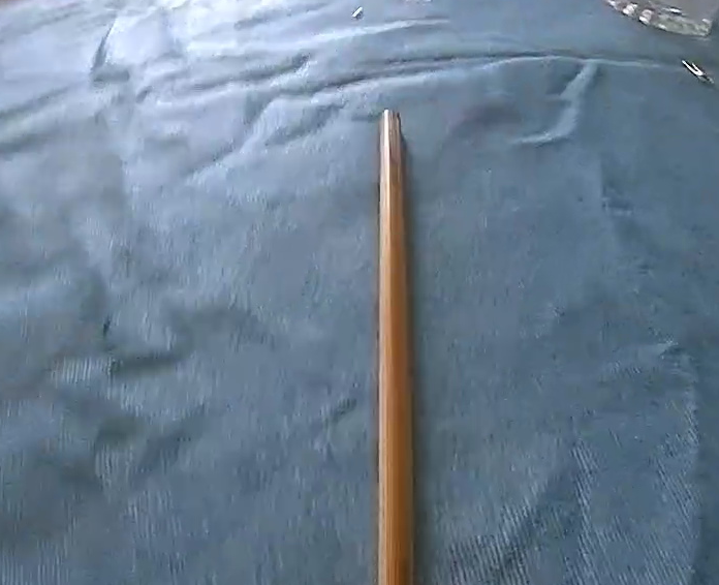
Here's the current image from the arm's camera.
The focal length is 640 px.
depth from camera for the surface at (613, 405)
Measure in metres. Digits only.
0.157

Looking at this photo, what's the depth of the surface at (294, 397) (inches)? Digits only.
6.1

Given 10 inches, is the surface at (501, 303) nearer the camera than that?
Yes

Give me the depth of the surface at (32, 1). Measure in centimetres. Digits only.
37.8

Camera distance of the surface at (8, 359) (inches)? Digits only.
6.4

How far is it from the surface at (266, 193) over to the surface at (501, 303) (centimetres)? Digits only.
8.6

